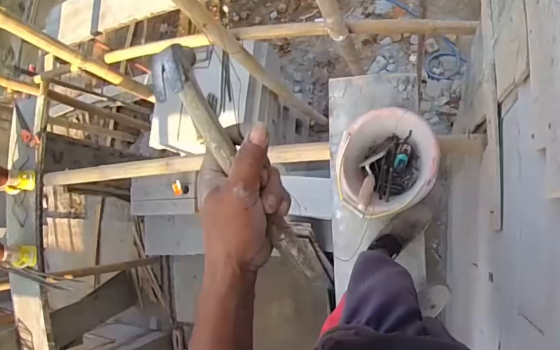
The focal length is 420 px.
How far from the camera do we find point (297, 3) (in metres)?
3.47

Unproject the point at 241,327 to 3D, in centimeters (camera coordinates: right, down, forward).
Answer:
(-4.2, 13.5, 36.3)

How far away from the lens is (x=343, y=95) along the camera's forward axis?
135.5 centimetres

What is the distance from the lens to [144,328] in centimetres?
305.6

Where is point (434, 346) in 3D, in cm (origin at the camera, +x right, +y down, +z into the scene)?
(16.5, 19.4, 41.6)

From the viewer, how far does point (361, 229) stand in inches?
50.32

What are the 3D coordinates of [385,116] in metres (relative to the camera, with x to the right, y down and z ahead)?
(0.292, -0.166, 1.143)

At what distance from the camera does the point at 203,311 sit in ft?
1.15

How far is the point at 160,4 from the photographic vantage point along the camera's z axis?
1.87m

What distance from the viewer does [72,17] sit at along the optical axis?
6.389 feet

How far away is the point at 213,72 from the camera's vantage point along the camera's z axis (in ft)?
6.95

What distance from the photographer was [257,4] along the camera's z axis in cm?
348.7
